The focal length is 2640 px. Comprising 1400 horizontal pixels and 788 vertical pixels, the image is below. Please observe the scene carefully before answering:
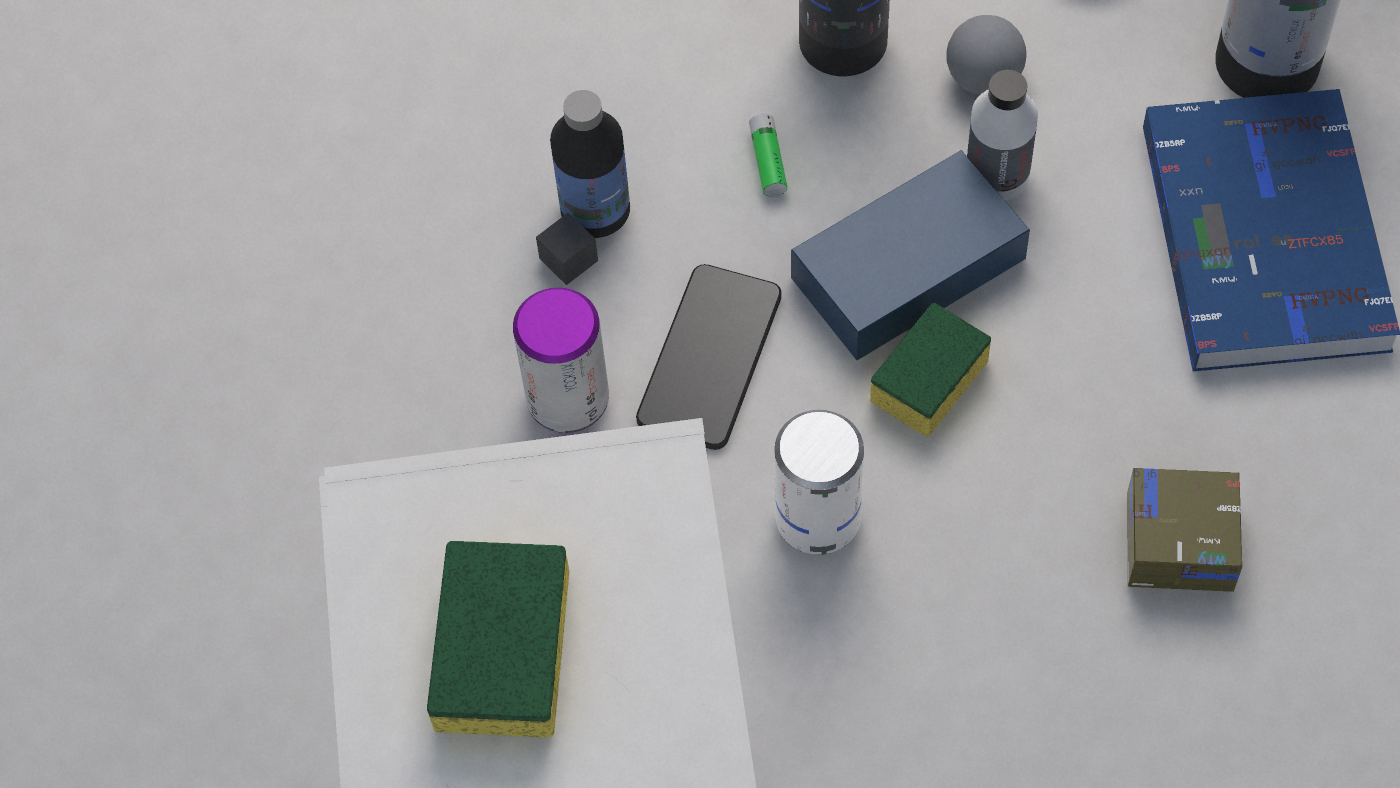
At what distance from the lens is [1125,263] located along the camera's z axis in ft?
7.044

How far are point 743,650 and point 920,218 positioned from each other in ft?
1.262

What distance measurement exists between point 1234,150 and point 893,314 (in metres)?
0.324

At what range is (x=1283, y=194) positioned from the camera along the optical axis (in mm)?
2138

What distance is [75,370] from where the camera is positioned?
2.132 m

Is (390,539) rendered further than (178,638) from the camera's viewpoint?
No

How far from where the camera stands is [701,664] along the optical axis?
1.466 m

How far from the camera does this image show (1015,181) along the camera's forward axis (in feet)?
7.078

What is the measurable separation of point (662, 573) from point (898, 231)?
687mm

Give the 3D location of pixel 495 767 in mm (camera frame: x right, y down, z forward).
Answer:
(-112, 204, 1441)

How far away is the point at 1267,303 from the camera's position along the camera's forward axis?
2090 mm

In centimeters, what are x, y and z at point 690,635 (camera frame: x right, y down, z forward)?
(-0.5, 13.5, 147.4)

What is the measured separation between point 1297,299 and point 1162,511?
23.0cm

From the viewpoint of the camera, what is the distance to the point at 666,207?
2187 mm

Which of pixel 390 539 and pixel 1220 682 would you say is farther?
pixel 1220 682

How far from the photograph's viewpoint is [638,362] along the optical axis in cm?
211.8

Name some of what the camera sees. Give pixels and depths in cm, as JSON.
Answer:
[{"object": "can", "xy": [561, 359], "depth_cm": 198.5}, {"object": "book", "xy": [1269, 230], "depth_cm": 212.2}]

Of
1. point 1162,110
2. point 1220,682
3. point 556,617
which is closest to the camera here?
point 556,617
